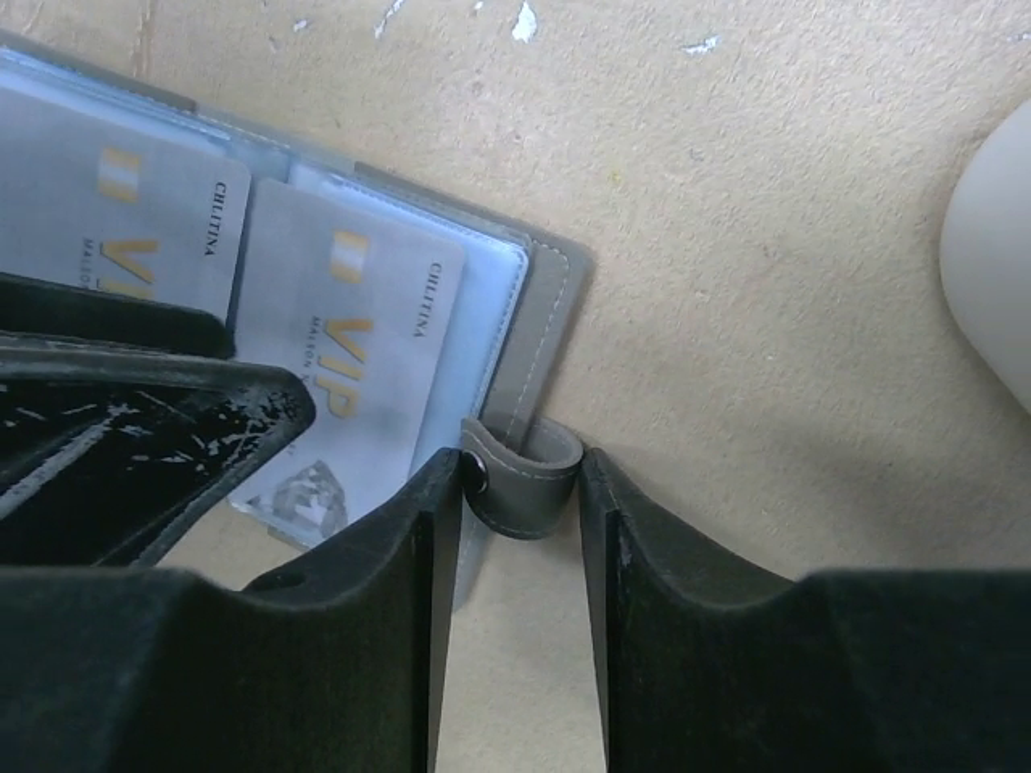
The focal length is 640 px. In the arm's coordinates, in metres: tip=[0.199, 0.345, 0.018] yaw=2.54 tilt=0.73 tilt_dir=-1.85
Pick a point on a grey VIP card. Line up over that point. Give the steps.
Grey VIP card: at (120, 210)
Spot straight below the gripper: (521, 462)
Gap right in the picture ≈ -0.100 m
Gap up in the picture ≈ 0.060 m
Picture right, in the arm's axes = (cos(yaw), sin(yaw)) = (cos(2.54), sin(2.54)) = (-0.824, 0.566)
Picture up, in the arm's axes = (-sin(yaw), cos(yaw)) = (-0.566, -0.824)
Move = gap right × picture right + gap up × picture up = -0.100 × (-0.824, 0.566) + 0.060 × (-0.566, -0.824) = (0.048, -0.106) m
Target = tip + move = (0.199, 0.345) + (0.048, -0.106) = (0.247, 0.239) m
Length of the move = √(0.048² + (-0.106)²) = 0.116 m
Lined up before the move (within 0.02 m)? 0.116 ≥ 0.02, so no
